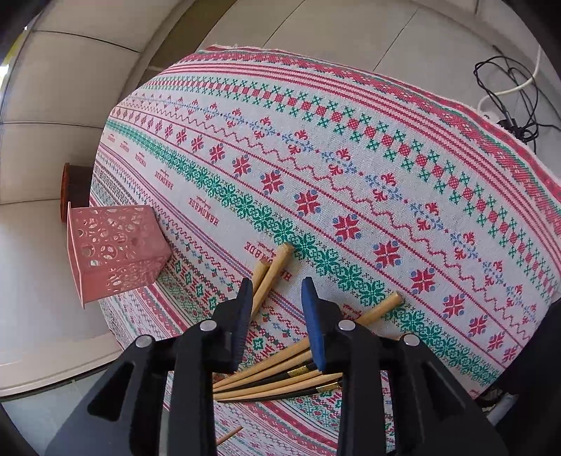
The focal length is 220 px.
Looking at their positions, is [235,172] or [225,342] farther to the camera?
[235,172]

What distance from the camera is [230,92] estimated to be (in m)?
0.154

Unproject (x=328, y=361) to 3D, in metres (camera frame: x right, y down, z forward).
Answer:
(0.017, 0.043, 0.061)

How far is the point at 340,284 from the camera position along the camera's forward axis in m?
0.130

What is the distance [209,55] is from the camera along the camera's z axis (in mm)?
171

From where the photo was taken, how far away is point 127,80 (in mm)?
648

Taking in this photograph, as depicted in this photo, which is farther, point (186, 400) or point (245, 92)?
point (245, 92)

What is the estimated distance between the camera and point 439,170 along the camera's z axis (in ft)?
0.306

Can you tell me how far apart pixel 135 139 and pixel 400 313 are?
35.4 cm

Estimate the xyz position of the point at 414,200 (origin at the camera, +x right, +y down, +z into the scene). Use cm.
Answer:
(7.7, -1.8, 10.3)

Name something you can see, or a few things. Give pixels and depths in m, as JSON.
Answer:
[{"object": "pink holder", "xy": [112, 246], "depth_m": 0.152}]

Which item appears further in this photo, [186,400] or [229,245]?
[229,245]

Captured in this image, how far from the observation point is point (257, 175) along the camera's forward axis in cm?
14.9

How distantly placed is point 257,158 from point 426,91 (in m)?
0.141

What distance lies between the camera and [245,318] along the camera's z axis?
9.1cm

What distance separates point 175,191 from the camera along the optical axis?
0.641 ft

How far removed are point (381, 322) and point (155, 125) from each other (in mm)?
303

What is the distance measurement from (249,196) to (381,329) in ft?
0.424
